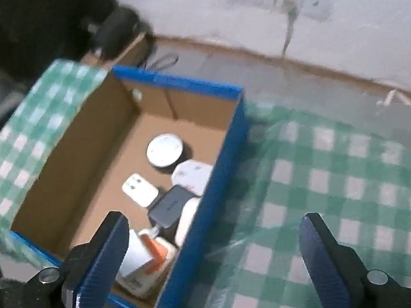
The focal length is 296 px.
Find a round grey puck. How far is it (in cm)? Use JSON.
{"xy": [165, 150], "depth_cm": 46.2}
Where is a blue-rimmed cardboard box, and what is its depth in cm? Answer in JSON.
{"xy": [221, 168], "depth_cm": 37.5}
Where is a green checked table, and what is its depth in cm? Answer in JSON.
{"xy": [394, 207], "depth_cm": 39.4}
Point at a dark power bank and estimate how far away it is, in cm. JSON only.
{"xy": [171, 207], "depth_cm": 39.2}
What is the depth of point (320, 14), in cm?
84.3
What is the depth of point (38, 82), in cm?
62.7
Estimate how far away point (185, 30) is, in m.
1.15
